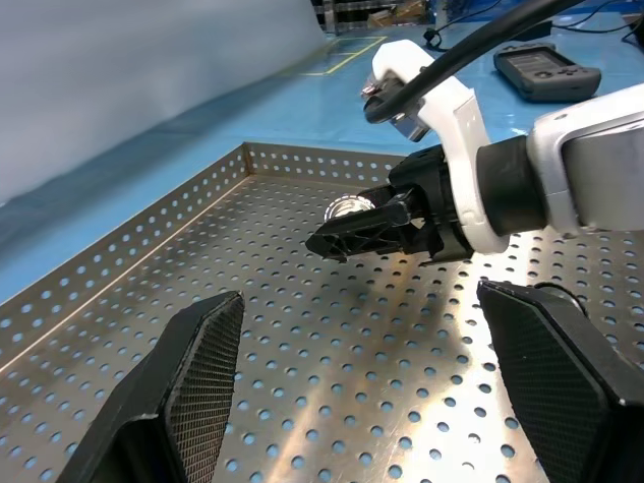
1. What's the depth of the spot at (x=23, y=366) in this frame, in centimetres? Leave out the unit.
26.9
2. Looking at this photo, what's the depth of the spot at (x=440, y=233), in centimetres? Leave out the unit.
21.6
3. Please tell me the depth of the spot at (x=38, y=180) as seen from the camera. Give it in centimetres. Leave out the unit.
54.2
